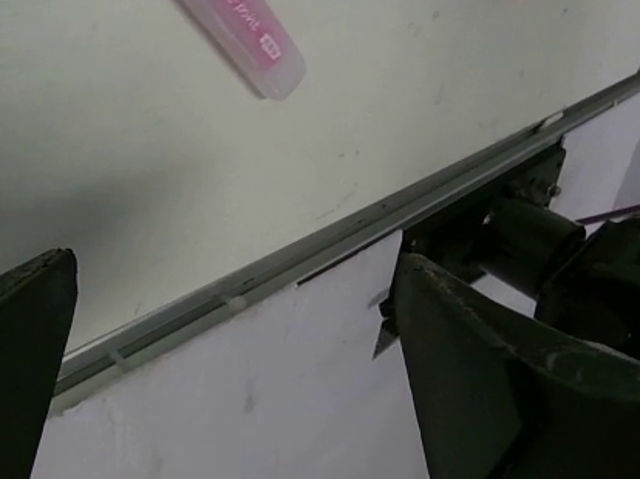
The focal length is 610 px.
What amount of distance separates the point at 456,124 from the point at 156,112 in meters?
0.221

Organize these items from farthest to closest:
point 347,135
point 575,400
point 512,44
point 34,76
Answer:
1. point 512,44
2. point 347,135
3. point 34,76
4. point 575,400

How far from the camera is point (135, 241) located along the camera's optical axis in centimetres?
24.2

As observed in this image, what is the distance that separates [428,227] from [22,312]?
0.323 meters

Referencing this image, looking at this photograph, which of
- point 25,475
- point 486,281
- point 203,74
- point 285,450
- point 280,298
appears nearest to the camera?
point 25,475

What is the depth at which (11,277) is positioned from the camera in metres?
0.117

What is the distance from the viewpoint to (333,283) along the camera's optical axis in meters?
0.361

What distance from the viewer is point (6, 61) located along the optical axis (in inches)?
6.69

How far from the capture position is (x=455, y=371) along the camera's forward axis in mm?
108

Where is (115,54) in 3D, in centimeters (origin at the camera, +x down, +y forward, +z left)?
(-6.2, 19.4, 6.9)

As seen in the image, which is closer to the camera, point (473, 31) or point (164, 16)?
point (164, 16)

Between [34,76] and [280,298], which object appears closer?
[34,76]

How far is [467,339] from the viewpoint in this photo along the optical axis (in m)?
0.101

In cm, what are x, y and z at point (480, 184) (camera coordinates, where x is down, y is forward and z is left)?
(-3.9, 43.3, -11.0)

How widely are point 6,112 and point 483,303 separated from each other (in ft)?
0.497

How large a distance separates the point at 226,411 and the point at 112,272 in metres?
0.139

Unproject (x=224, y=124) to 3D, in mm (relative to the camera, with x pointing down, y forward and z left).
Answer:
(-47, 245, 39)

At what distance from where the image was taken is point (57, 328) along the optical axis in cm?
13.4

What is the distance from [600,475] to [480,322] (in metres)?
0.038

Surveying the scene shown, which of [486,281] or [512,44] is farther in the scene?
[486,281]

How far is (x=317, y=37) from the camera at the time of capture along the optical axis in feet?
0.849

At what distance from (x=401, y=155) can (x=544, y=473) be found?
0.289 metres

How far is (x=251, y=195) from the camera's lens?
0.915 feet
